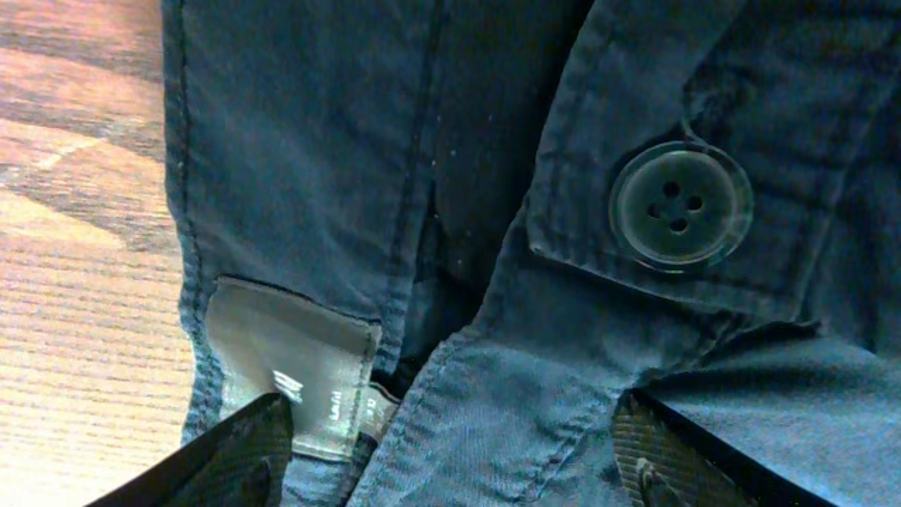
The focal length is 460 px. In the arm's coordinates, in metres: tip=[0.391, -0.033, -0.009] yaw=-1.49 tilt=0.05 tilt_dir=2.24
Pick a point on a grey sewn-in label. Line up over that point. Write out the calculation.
Grey sewn-in label: pixel (296, 349)
Spot straight below the gripper: (449, 416)
Offset right in the image ≈ -0.029 m
Offset up in the image ≈ 0.017 m
Image right, in the arm's axes = (cos(yaw), sin(yaw)) = (cos(-1.49), sin(-1.49)) = (0.081, -0.997)
Image up, in the arm's axes = (-sin(yaw), cos(yaw)) = (0.997, 0.081)
Move = offset right * image right + offset up * image up = -0.029 * (0.081, -0.997) + 0.017 * (0.997, 0.081) = (0.015, 0.030) m
Target = tip + move = (0.391, -0.033) + (0.015, 0.030) = (0.406, -0.003) m
Distance to move = sqrt(0.015^2 + 0.030^2) = 0.034 m
Already lined up (within 0.02 m)? 0.034 >= 0.02, so no
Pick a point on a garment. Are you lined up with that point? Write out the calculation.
Garment: pixel (404, 135)
Spot straight below the gripper: (449, 416)
Offset right in the image ≈ -0.007 m
Offset up in the image ≈ 0.058 m
Image right, in the arm's axes = (cos(yaw), sin(yaw)) = (cos(-1.49), sin(-1.49)) = (0.081, -0.997)
Image up, in the arm's axes = (-sin(yaw), cos(yaw)) = (0.997, 0.081)
Move = offset right * image right + offset up * image up = -0.007 * (0.081, -0.997) + 0.058 * (0.997, 0.081) = (0.057, 0.012) m
Target = tip + move = (0.391, -0.033) + (0.057, 0.012) = (0.448, -0.021) m
Distance to move = sqrt(0.057^2 + 0.012^2) = 0.058 m
Lined up (within 0.02 m)? 0.058 >= 0.02, so no
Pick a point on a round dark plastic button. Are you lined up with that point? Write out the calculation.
Round dark plastic button: pixel (680, 197)
Spot straight below the gripper: (449, 416)
Offset right in the image ≈ 0.035 m
Offset up in the image ≈ 0.050 m
Image right, in the arm's axes = (cos(yaw), sin(yaw)) = (cos(-1.49), sin(-1.49)) = (0.081, -0.997)
Image up, in the arm's axes = (-sin(yaw), cos(yaw)) = (0.997, 0.081)
Move = offset right * image right + offset up * image up = 0.035 * (0.081, -0.997) + 0.050 * (0.997, 0.081) = (0.053, -0.031) m
Target = tip + move = (0.391, -0.033) + (0.053, -0.031) = (0.444, -0.064) m
Distance to move = sqrt(0.053^2 + (-0.031)^2) = 0.061 m
Lined up (within 0.02 m)? 0.061 >= 0.02, so no
